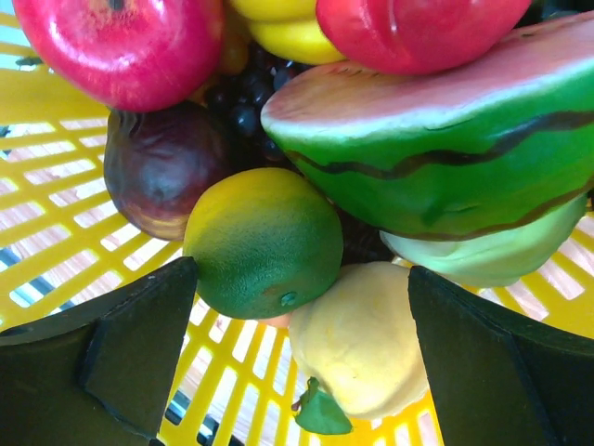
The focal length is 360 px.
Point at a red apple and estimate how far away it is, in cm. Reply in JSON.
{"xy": [139, 55], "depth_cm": 14.1}
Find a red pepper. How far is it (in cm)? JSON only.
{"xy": [393, 36], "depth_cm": 10.4}
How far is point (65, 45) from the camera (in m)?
0.133
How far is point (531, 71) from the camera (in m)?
0.092
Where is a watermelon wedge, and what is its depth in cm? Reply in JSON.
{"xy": [467, 152], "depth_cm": 9.8}
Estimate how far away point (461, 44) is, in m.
0.102
